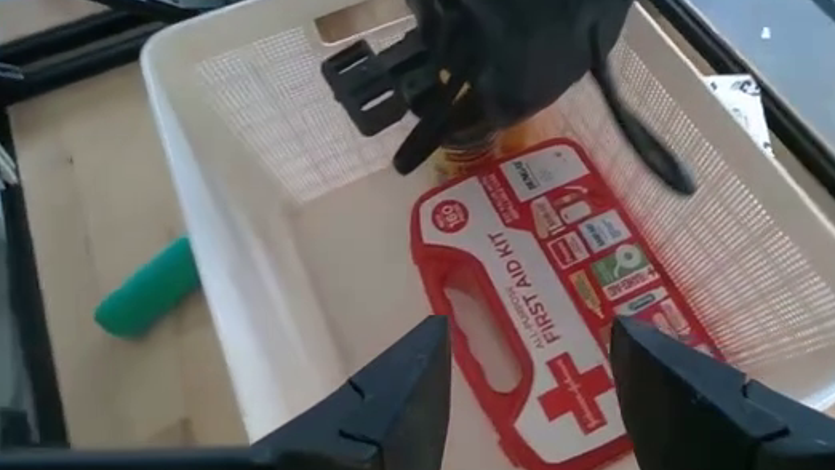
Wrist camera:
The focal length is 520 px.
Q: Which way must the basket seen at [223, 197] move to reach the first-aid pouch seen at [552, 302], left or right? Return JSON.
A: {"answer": "right"}
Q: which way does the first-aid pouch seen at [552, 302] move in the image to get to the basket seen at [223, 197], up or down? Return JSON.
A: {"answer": "up"}
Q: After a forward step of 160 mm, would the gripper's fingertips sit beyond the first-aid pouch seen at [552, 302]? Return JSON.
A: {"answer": false}
